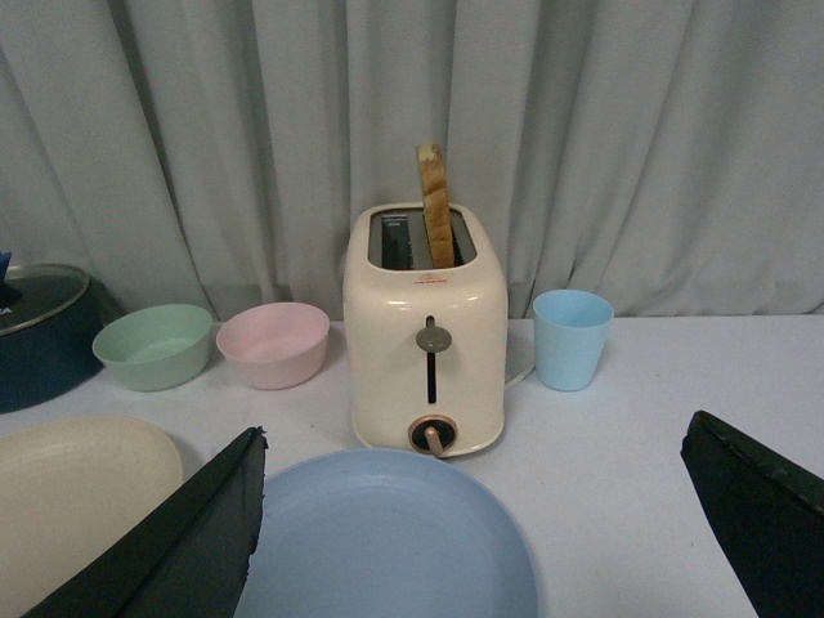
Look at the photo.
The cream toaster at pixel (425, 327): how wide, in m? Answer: 0.121 m, roughly.
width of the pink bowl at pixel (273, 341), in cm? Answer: My estimate is 11.2 cm.
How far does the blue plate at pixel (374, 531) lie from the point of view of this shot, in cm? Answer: Approximately 37.3 cm.
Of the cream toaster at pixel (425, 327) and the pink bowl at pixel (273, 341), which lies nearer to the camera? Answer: Looks like the cream toaster.
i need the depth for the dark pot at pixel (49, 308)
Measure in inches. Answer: It's about 19.7 in away.
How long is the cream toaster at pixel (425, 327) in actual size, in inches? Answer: I'd guess 7.8 in.
